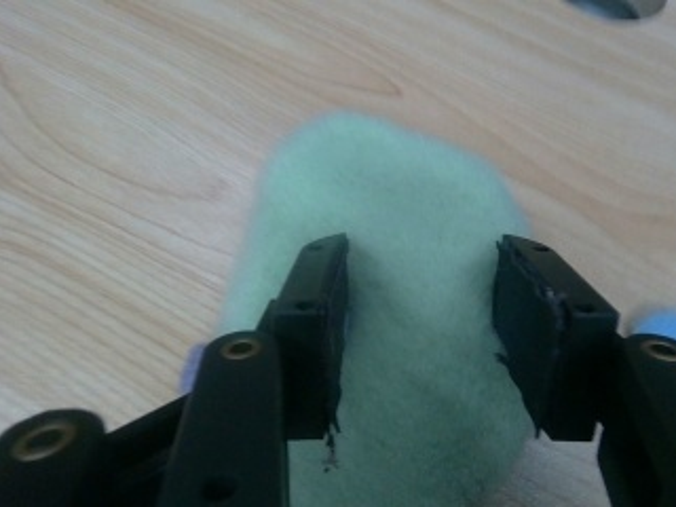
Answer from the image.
Query: Let me know how far beyond pixel (55,453) pixel (533,470) sits along the viewing direction.
Result: 4.8 cm
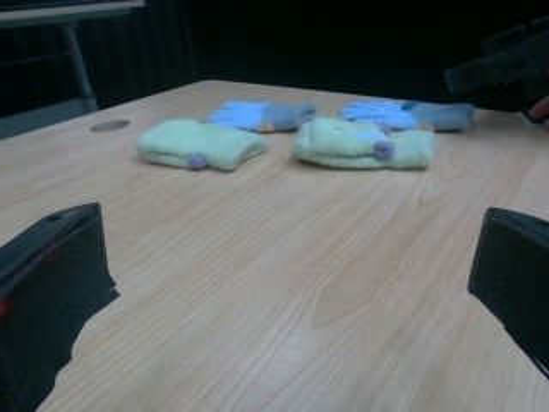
Query: Let me know how far beyond pixel (518,361) pixel (392,222) sits along the viewing direction.
Result: 9.0 cm
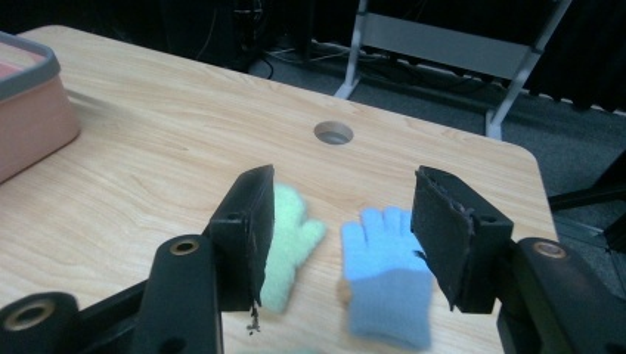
Query: Let me know how far beyond pixel (434,214) pixel (92,18) sits along the viewing direction.
Result: 131.2 cm
